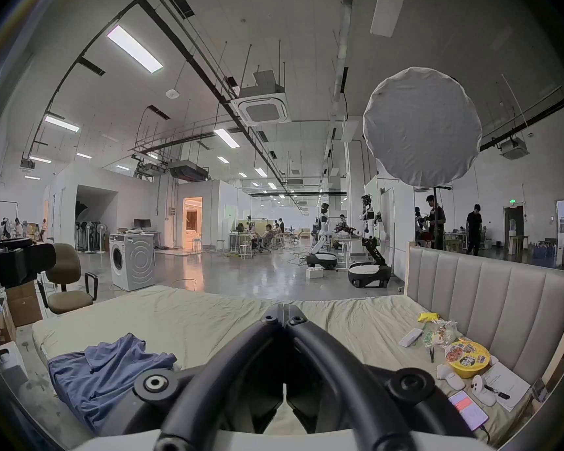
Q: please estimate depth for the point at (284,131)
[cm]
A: 718 cm
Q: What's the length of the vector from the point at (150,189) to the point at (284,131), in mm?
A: 6445 mm
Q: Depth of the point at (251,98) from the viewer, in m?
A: 2.85 m
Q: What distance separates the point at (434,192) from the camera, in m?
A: 1.22 m
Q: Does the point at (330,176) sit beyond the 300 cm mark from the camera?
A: yes
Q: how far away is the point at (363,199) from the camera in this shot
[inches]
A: 115 in
